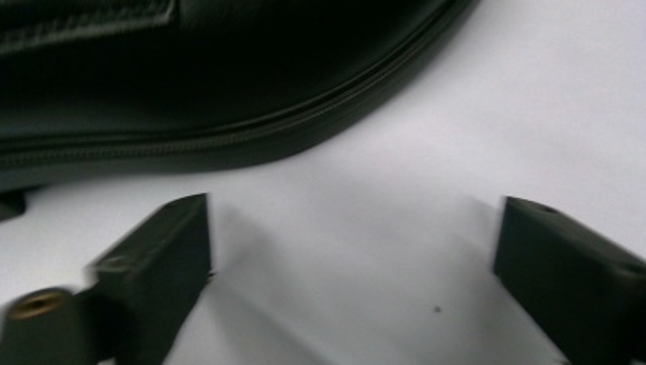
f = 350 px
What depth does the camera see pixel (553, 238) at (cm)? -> 7.1 centimetres.
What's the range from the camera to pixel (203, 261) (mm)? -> 85 millimetres.
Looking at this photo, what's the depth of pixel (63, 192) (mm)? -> 124 millimetres.
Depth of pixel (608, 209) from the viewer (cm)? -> 12.0 centimetres.
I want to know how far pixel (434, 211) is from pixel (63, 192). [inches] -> 5.2 inches.
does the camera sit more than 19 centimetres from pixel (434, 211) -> No.
